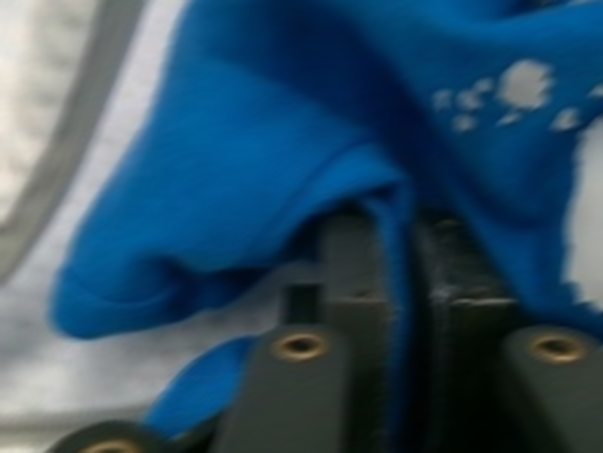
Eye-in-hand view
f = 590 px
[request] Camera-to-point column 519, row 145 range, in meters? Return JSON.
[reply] {"result_m": 0.082}
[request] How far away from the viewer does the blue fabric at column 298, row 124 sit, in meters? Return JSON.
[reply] {"result_m": 0.096}
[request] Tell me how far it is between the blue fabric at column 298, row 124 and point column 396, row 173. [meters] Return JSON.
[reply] {"result_m": 0.018}
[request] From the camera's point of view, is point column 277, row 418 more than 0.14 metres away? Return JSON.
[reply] {"result": false}
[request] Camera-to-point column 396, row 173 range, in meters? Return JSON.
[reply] {"result_m": 0.097}
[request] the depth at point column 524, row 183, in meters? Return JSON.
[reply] {"result_m": 0.085}
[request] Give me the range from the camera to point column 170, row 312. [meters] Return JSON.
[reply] {"result_m": 0.108}
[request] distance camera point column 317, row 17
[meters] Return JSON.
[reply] {"result_m": 0.089}
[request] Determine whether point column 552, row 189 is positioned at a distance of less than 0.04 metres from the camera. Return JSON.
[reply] {"result": false}
